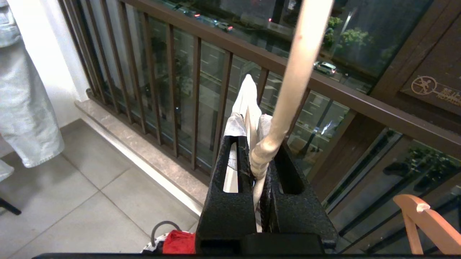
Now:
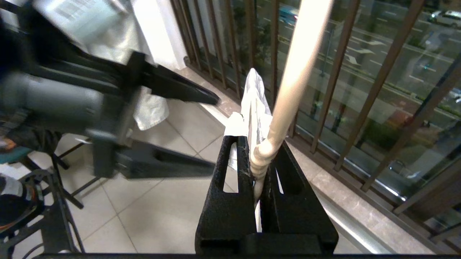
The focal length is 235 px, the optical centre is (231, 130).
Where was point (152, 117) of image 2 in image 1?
[43, 152]
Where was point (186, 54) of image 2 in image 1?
[88, 87]
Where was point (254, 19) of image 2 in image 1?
[155, 64]
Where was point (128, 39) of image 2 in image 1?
[15, 71]
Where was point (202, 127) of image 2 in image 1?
[106, 161]
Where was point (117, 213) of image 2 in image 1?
out of view
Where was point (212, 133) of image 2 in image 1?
[117, 168]
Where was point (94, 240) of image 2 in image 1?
out of view
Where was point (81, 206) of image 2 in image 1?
out of view
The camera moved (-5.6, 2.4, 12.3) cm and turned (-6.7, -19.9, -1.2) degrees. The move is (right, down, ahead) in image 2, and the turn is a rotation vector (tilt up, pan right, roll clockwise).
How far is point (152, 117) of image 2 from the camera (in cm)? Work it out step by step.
In image 1: (43, 152)
Lens distortion: small
With the camera's turn undone = (43, 152) rotated by (6.7, 19.9, 1.2) degrees = (151, 120)
Disparity in y = 120 - 117 = 3 px, too small to triangulate
Estimated depth ≈ 124.7 cm
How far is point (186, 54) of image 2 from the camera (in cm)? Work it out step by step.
In image 1: (88, 87)
Lens distortion: small
With the camera's turn undone = (88, 87) rotated by (6.7, 19.9, 1.2) degrees = (182, 63)
Disparity in y = 63 - 54 = 9 px, too small to triangulate
Estimated depth ≈ 177.4 cm
